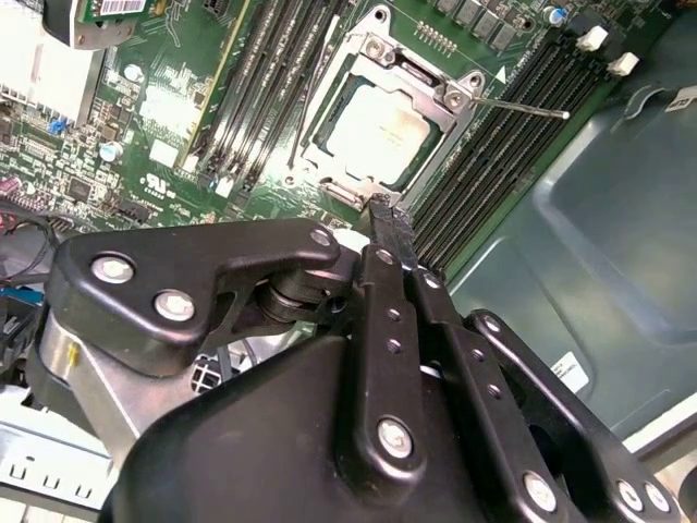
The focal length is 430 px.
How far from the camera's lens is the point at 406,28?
0.201m

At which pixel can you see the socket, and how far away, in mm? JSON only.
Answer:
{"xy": [381, 124], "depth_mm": 217}

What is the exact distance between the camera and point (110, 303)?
0.066 metres

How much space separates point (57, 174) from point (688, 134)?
0.308 m

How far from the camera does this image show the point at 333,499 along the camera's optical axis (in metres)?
0.058

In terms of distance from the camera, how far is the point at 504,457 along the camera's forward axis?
68mm

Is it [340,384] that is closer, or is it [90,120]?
[340,384]

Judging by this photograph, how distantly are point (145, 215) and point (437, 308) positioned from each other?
0.204 m

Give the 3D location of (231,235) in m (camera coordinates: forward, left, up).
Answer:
(0.097, 0.026, 0.005)

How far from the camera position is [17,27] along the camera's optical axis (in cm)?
19.6

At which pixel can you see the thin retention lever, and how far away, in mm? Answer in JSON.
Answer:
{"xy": [523, 107], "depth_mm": 210}

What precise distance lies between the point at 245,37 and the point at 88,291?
17.2 centimetres

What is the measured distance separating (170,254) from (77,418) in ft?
0.113

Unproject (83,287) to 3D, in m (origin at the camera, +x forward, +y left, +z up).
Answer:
(0.067, 0.041, -0.004)

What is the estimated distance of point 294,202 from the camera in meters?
0.249

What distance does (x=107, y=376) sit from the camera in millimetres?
68

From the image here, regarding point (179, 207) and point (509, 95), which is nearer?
point (509, 95)

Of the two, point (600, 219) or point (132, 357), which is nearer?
point (132, 357)

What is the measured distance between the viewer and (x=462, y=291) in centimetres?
26.2
